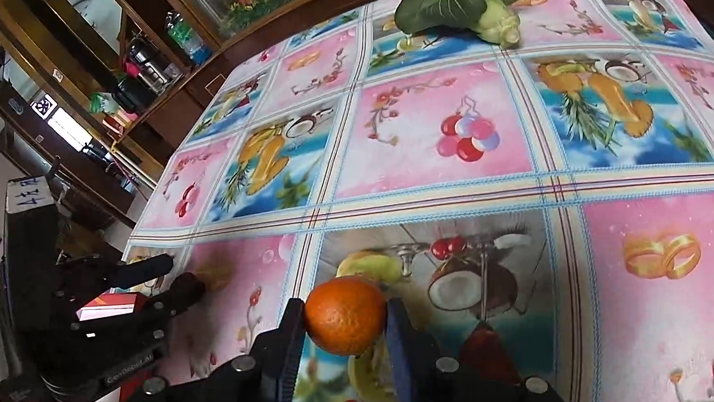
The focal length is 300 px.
the orange seen at [345, 310], width
=> about 30 millimeters
Report the depth value at the orange seen at [345, 310].
=> about 107 millimeters
